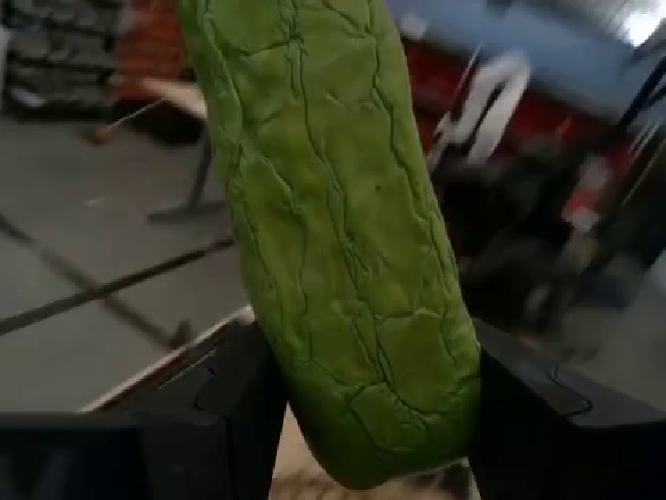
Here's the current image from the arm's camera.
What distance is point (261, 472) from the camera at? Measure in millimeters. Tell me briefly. From the lens, point (261, 472) is about 77 mm away.
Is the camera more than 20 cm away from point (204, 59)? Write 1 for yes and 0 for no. 0
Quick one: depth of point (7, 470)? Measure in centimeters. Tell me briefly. Point (7, 470) is at a depth of 3.3 cm.
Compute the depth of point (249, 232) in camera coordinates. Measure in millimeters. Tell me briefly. Looking through the camera, point (249, 232) is about 82 mm away.
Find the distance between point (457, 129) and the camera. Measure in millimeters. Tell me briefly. Along the camera's viewing axis, point (457, 129) is 2536 mm out.
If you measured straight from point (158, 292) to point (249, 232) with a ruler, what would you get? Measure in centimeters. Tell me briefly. Point (158, 292) and point (249, 232) sit about 249.4 cm from each other.
